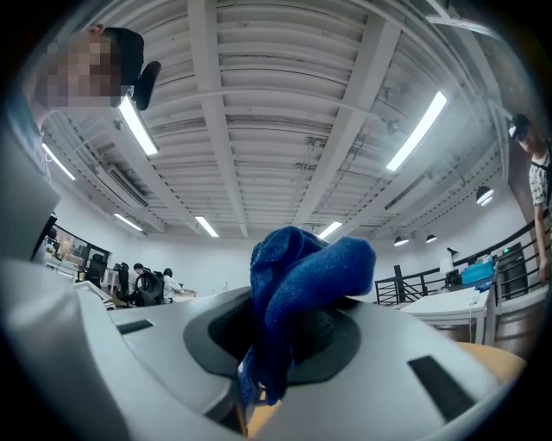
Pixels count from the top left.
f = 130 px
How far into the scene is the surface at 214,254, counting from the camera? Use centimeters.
Around 360.5 centimeters
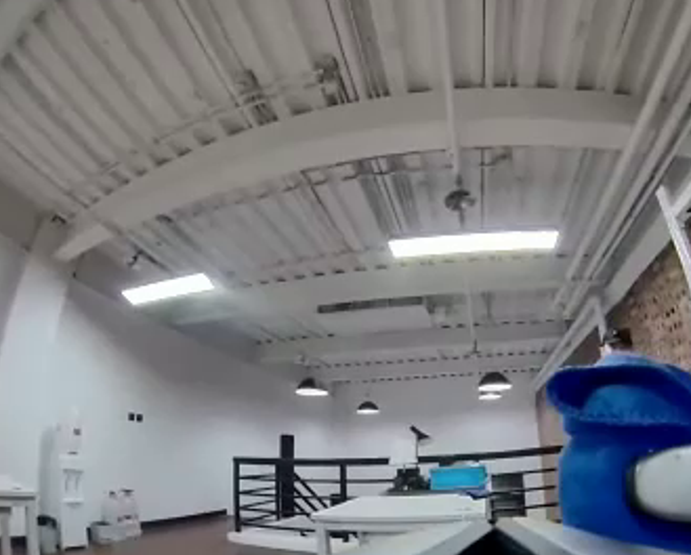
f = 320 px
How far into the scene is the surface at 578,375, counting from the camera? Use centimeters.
Around 9.2 centimeters
